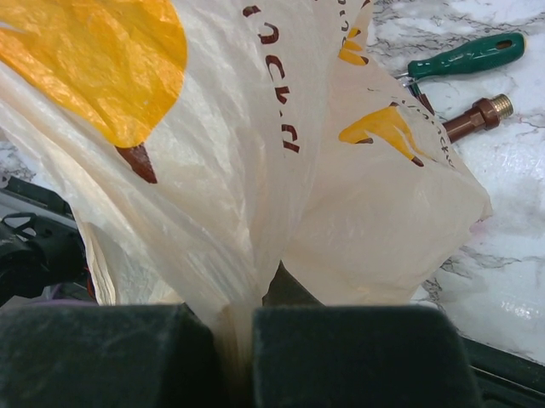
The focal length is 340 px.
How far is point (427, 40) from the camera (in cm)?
30.6
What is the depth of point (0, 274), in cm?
34.5
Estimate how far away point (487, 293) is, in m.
0.295
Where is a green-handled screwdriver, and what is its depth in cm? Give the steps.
Position in the image: (481, 54)
Edge pixels: (457, 47), (463, 73)
Apparent span = √((463 − 457)² + (73 − 47)²) = 27 px
True span ≈ 2.2 cm
Depth = focal length × true span ÷ apparent span = 340 × 2.2 ÷ 27 = 27.7 cm
